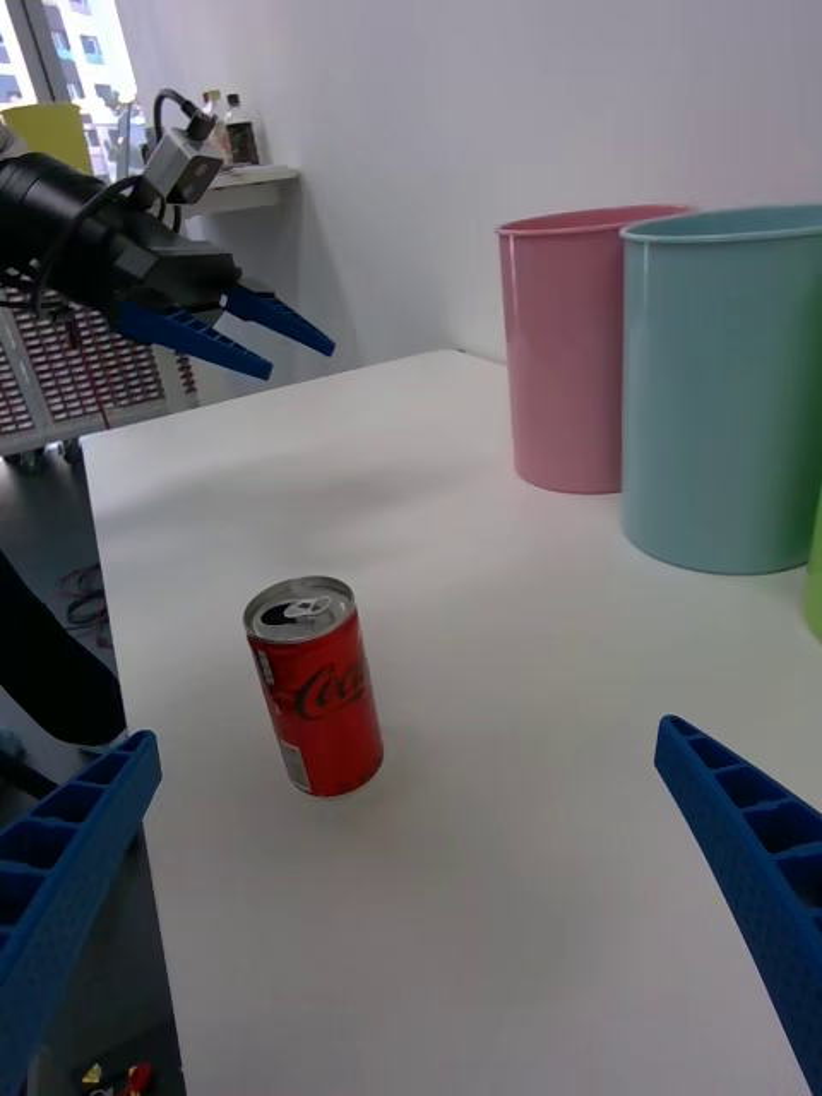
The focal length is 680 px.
Q1. Let me know whether the can exceeds 30mm in width.
A1. yep

Q2. Estimate depth: the can. Use a full sentence.
A2. Looking through the camera, the can is about 293mm away.

Q3. How long is the can please? Use a full sentence.
A3. The actual length of the can is close to 109mm.

